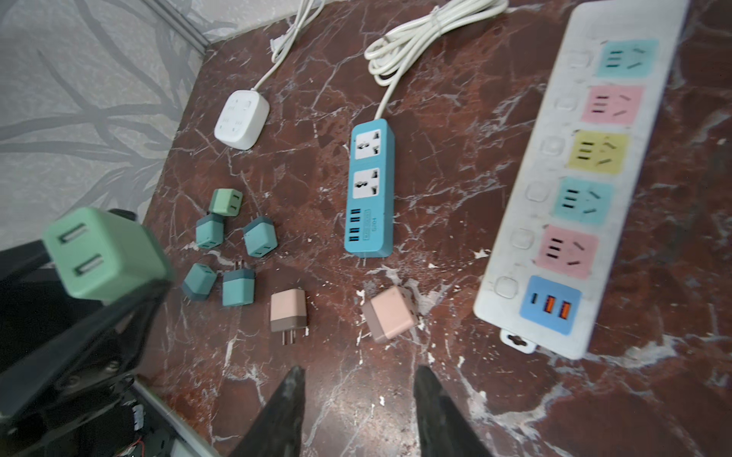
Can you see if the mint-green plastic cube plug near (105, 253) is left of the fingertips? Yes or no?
yes
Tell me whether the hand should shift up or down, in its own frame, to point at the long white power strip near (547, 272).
down
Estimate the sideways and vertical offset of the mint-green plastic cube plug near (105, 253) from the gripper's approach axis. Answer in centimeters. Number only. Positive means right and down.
(-11.9, -2.3)
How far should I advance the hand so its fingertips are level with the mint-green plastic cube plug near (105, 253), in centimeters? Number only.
4.6
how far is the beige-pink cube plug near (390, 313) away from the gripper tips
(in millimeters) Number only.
177
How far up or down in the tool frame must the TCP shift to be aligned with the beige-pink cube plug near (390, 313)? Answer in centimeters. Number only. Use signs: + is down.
10.3
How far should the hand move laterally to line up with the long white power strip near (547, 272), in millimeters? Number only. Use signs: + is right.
159
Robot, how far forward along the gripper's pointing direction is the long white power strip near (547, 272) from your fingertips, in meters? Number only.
0.111
